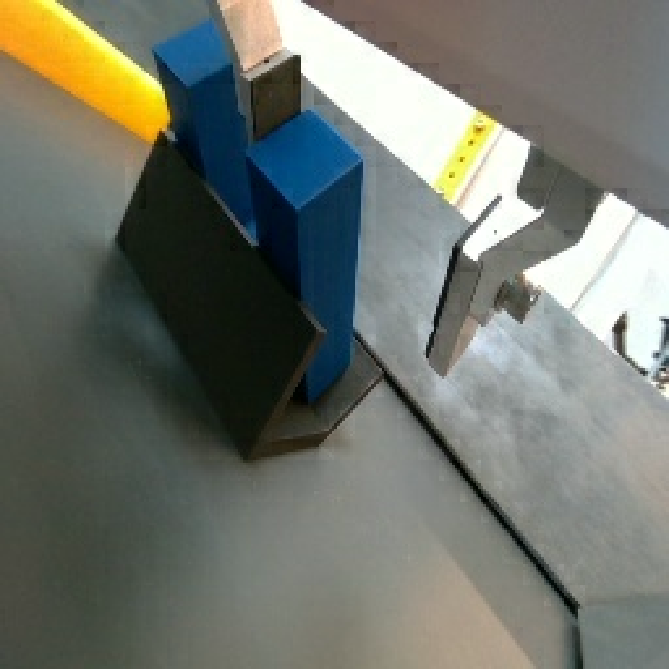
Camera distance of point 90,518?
10.0 centimetres from the camera.
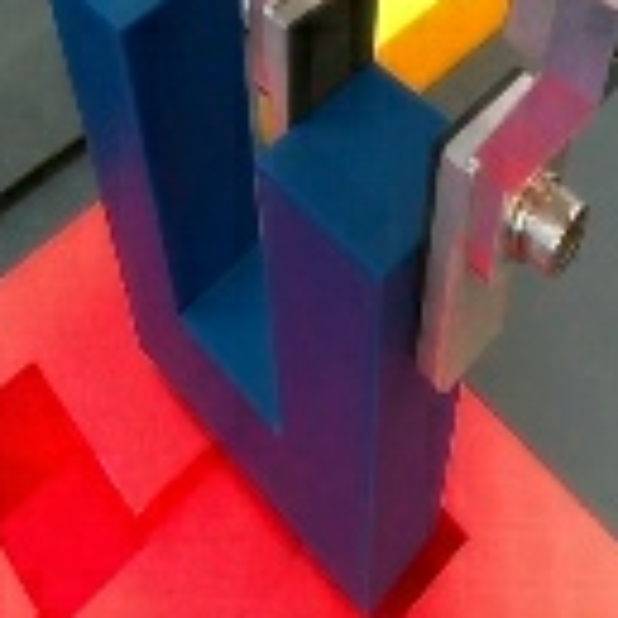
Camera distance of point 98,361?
25.3 centimetres from the camera.
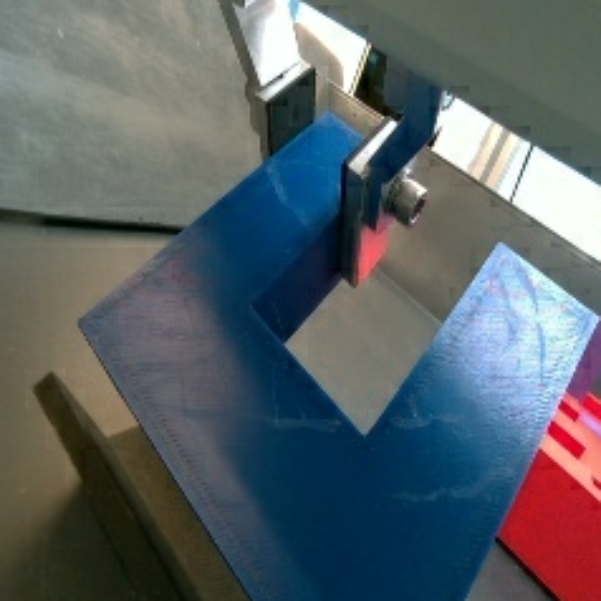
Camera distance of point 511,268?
11.3 centimetres from the camera.
